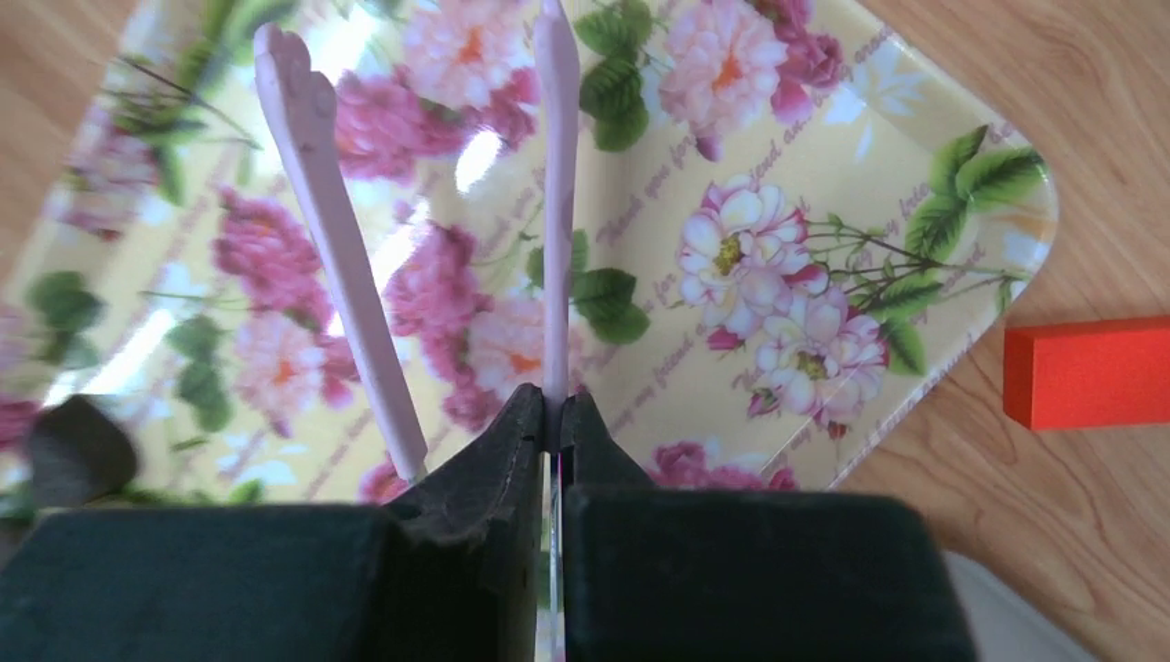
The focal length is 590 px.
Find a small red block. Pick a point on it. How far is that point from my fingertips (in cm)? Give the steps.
Where the fingertips would meet: pixel (555, 399), depth ≈ 14.9 cm
Small red block: pixel (1089, 371), depth ≈ 14.4 cm
Ahead = object depth - fingertip depth = 14.4 - 14.9 = -0.5 cm
Right of the fingertips ≈ 13.1 cm
Down from the fingertips ≈ -0.7 cm
Total distance = √(ahead² + right² + down²) = √((-0.5)² + 13.1² + (-0.7)²) = 13.1 cm
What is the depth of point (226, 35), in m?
0.159
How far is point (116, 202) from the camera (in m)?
0.168
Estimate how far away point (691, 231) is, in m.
0.155
